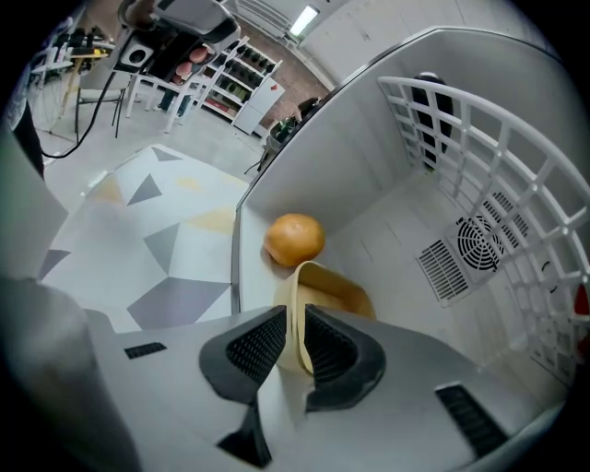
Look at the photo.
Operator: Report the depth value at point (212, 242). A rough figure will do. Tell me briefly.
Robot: Maybe 196 mm.
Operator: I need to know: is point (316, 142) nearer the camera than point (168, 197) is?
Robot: Yes.
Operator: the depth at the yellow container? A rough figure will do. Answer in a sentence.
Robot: Its depth is about 200 mm.
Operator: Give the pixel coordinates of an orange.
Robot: (296, 239)
